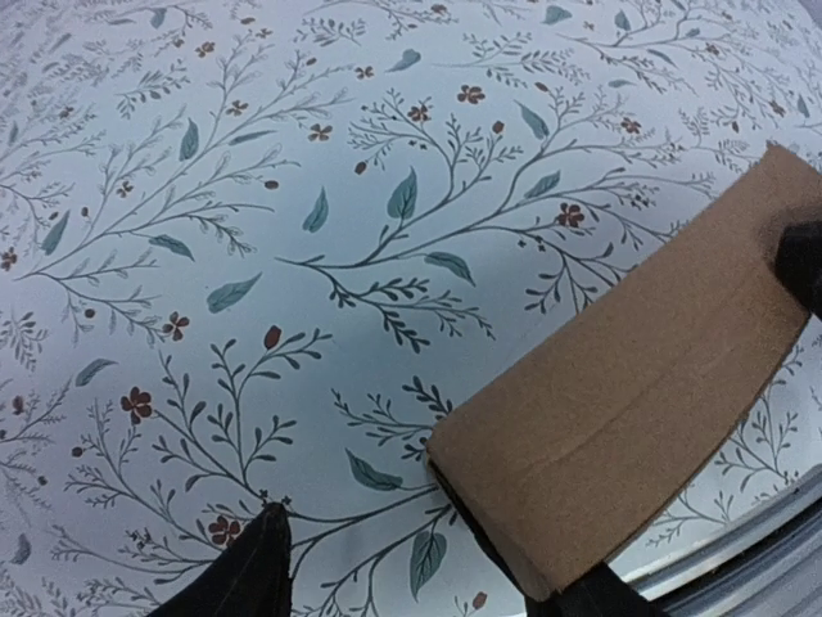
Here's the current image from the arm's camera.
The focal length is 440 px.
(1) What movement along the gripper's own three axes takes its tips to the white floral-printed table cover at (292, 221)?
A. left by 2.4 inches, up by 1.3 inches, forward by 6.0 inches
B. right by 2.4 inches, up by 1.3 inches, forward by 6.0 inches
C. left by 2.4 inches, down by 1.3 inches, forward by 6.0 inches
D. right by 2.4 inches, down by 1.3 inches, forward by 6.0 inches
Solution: A
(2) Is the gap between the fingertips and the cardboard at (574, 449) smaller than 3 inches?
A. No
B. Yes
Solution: B
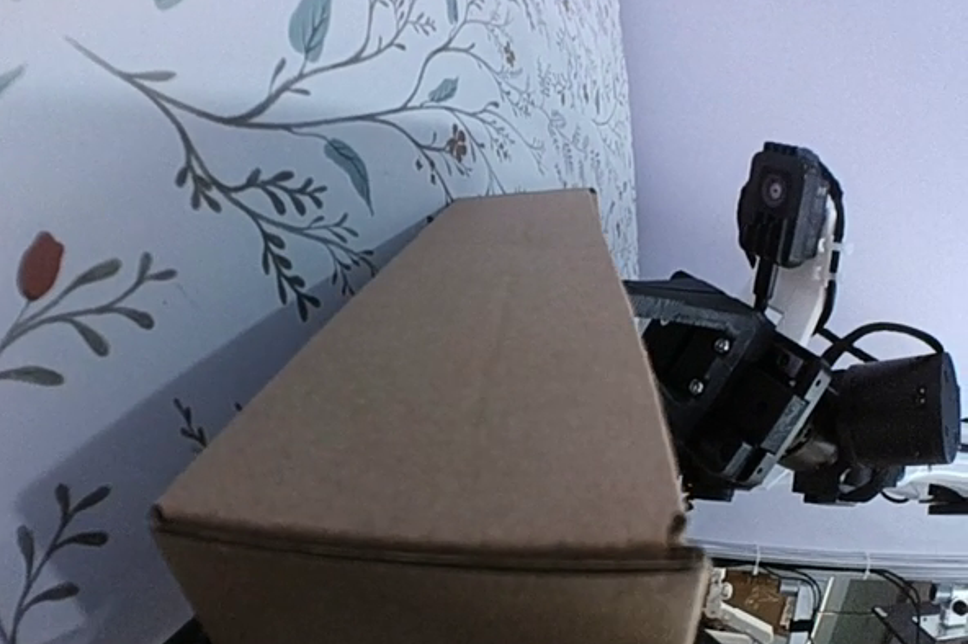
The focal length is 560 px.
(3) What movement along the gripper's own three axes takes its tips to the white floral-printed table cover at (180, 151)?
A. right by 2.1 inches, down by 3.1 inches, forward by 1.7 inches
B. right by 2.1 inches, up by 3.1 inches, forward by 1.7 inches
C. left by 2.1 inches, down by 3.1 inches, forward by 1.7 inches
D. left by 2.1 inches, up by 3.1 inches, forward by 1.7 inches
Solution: D
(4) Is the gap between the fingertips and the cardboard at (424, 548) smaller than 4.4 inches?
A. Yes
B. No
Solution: A
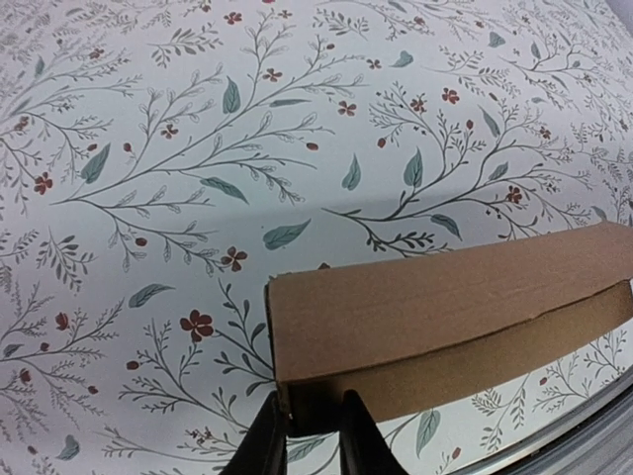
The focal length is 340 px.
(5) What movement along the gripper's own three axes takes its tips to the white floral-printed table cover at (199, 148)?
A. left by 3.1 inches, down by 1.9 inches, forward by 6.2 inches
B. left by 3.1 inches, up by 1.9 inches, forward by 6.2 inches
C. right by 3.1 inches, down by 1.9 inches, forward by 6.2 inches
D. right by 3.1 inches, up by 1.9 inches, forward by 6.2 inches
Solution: B
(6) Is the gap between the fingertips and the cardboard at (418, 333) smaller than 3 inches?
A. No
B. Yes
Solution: B
